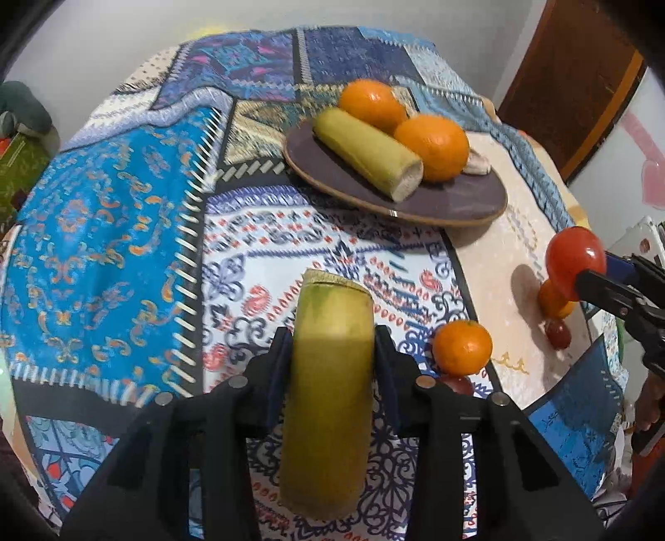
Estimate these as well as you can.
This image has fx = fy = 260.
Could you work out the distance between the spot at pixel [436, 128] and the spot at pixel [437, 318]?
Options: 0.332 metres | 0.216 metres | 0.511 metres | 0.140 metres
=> 0.140 metres
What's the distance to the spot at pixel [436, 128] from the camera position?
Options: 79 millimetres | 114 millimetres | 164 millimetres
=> 164 millimetres
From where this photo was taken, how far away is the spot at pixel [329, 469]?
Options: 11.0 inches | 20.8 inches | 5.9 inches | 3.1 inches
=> 3.1 inches
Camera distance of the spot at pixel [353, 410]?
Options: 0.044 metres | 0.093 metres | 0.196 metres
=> 0.093 metres
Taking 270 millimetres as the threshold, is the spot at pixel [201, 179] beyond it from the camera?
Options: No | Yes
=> No
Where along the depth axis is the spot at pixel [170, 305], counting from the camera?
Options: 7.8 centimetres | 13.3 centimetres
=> 13.3 centimetres
